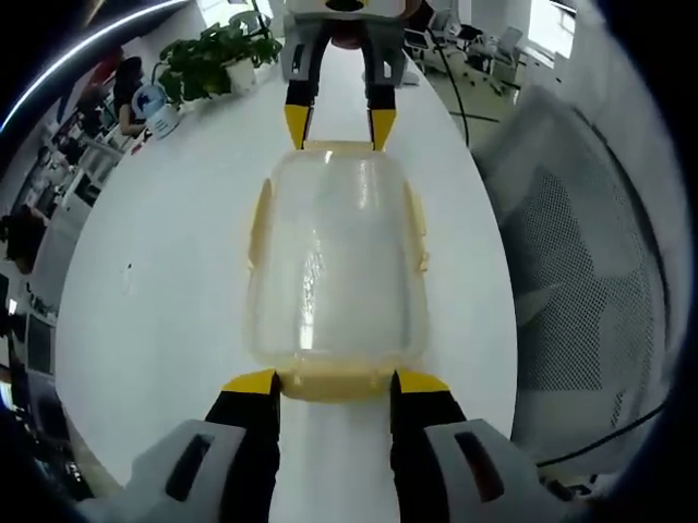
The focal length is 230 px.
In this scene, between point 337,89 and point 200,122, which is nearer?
point 337,89

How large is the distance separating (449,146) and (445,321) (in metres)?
0.27

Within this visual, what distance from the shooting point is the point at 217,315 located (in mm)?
236

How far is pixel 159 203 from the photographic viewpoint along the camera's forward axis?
0.34 meters

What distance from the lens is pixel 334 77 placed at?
455 mm

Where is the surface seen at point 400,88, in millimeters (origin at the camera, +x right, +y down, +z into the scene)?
(126, -397, 401)

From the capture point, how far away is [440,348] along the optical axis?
0.20 m

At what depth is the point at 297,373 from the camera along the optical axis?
0.10 metres

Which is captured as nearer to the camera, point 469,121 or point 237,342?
point 237,342

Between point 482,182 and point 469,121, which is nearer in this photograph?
point 482,182

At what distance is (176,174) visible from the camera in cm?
37.0

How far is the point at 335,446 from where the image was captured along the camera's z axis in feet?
0.56

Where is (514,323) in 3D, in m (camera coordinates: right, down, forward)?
(0.183, 0.064, 0.195)

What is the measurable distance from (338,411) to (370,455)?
58 millimetres

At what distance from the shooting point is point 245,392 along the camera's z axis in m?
0.08

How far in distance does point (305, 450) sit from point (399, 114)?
51.0 cm

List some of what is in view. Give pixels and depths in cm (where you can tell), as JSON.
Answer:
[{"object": "grey mesh chair", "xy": [578, 272]}, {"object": "potted plant", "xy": [224, 55]}, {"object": "clear plastic container", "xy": [339, 262]}, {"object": "end latch", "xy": [336, 387], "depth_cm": 10.7}, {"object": "white table", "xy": [164, 294], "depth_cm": 25.6}]

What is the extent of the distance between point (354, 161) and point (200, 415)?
1.052ft
